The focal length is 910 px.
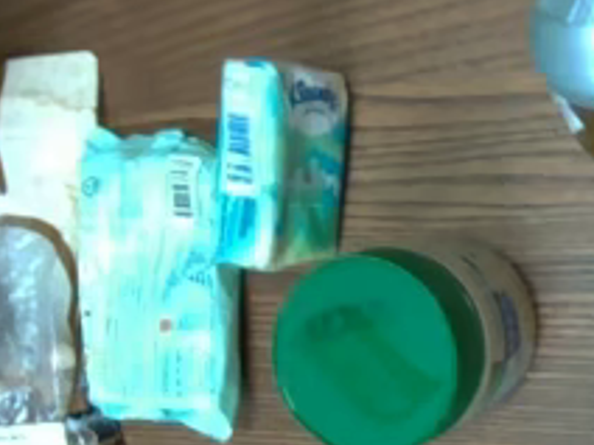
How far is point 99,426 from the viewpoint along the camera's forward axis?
441 mm

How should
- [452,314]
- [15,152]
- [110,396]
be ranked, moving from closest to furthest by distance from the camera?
[452,314] → [110,396] → [15,152]

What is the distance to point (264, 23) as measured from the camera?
1.304 feet

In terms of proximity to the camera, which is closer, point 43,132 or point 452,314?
point 452,314

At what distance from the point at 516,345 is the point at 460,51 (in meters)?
0.12

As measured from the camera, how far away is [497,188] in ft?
1.13

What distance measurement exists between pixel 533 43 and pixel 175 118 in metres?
0.27

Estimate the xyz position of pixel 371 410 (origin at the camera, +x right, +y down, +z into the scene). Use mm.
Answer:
(23, 59, 283)

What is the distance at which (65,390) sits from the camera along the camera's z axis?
0.43m

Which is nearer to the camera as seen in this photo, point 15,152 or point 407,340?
point 407,340

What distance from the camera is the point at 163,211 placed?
15.82 inches

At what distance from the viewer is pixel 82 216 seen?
1.388ft

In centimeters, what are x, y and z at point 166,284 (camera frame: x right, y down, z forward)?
(-5.2, 2.7, 40.1)

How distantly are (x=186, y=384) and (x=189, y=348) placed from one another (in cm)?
1.5

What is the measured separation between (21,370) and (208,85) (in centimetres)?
15.5

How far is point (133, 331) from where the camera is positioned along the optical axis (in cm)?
40.9

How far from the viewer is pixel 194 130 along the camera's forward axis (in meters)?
0.42

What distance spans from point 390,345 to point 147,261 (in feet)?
0.52

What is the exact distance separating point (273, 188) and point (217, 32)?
0.10m

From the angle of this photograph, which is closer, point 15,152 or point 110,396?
point 110,396

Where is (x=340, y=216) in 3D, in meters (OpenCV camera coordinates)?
(0.019, -0.002, 0.382)

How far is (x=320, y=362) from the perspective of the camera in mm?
292

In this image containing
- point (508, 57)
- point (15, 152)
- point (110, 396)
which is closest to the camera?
point (508, 57)
